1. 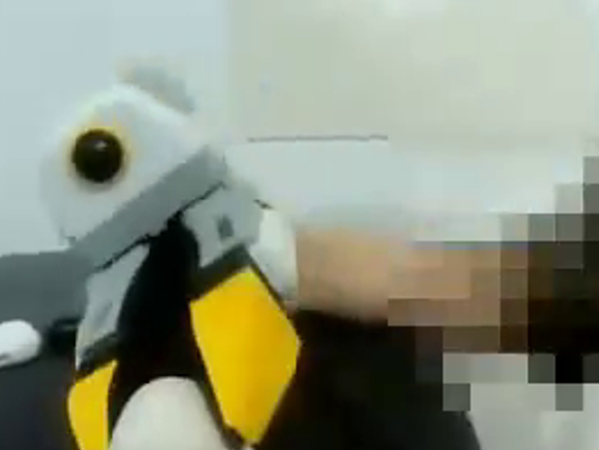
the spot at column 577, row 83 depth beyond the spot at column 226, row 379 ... 552 mm.
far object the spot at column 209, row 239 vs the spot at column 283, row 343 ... The spot at column 209, row 239.
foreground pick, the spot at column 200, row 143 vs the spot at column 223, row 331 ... The spot at column 223, row 331.
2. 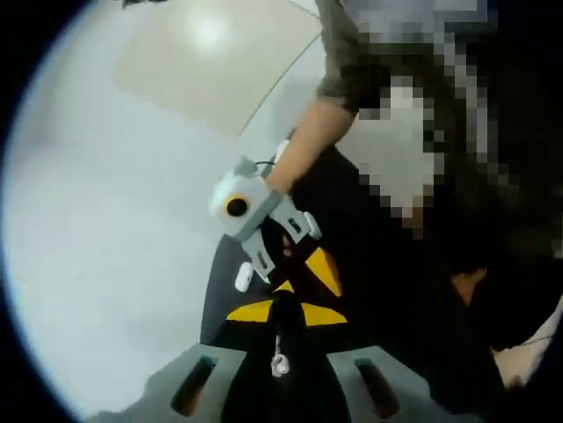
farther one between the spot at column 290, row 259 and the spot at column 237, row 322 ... The spot at column 290, row 259.
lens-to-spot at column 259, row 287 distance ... 293 mm.
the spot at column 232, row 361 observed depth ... 49 mm.
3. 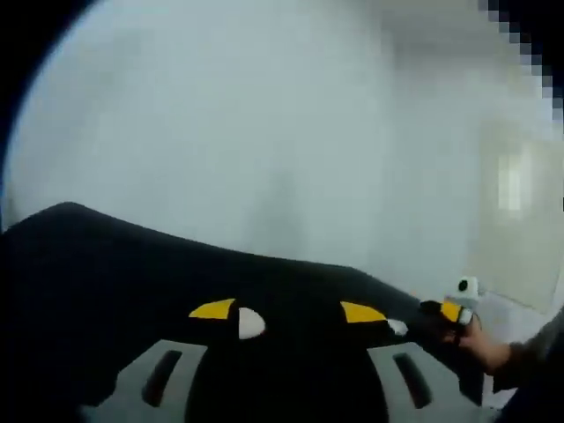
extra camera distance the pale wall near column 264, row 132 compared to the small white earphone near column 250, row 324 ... 297 mm.
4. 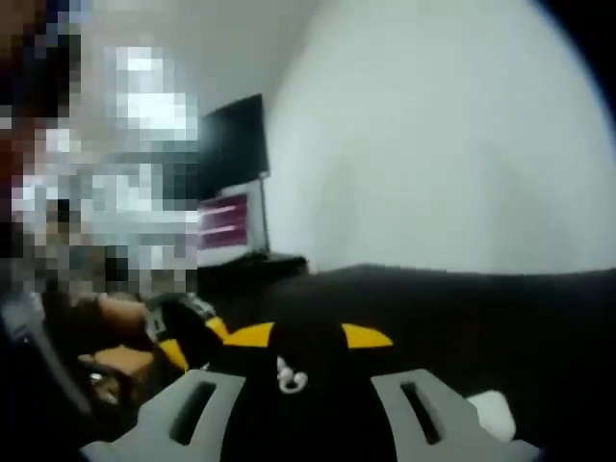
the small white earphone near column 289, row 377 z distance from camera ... 161 mm.
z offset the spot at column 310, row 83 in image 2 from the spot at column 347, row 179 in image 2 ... 314 mm.
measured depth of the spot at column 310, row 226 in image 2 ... 187 mm.
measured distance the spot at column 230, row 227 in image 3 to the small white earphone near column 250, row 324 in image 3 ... 356 mm.
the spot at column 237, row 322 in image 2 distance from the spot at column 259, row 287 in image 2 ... 227 mm.
